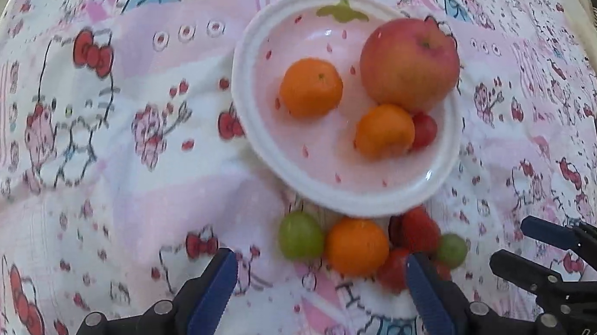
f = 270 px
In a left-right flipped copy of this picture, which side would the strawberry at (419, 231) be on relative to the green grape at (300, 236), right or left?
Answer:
left
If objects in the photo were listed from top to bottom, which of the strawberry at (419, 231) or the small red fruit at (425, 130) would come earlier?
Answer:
the small red fruit
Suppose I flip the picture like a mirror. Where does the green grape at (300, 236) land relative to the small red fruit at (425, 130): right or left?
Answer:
right
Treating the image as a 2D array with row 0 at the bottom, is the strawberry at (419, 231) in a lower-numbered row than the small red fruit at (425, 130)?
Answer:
yes
